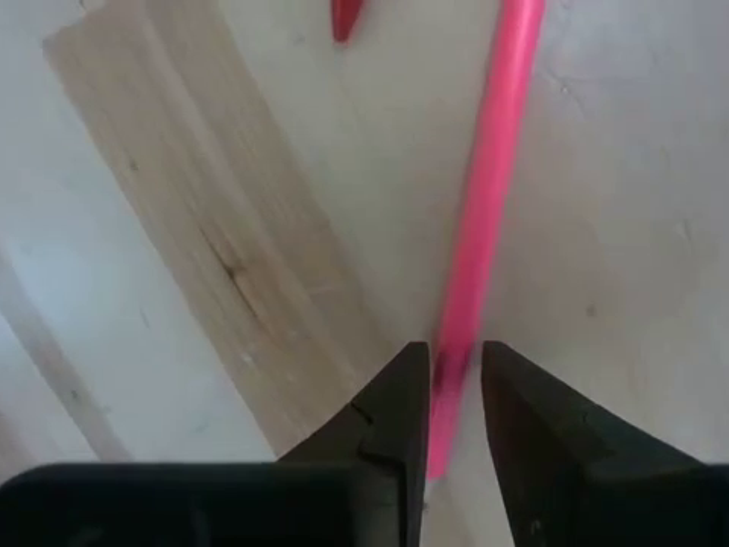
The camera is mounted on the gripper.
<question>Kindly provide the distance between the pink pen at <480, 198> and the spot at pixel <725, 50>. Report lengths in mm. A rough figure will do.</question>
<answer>roughly 54 mm</answer>
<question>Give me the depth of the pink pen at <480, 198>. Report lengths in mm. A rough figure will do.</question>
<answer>roughly 100 mm</answer>
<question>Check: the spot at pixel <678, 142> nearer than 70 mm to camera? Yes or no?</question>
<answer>no</answer>
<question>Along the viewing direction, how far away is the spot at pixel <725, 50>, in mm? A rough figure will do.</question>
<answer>roughly 88 mm</answer>
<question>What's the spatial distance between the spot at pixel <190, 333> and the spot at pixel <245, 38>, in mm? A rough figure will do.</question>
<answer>roughly 66 mm</answer>
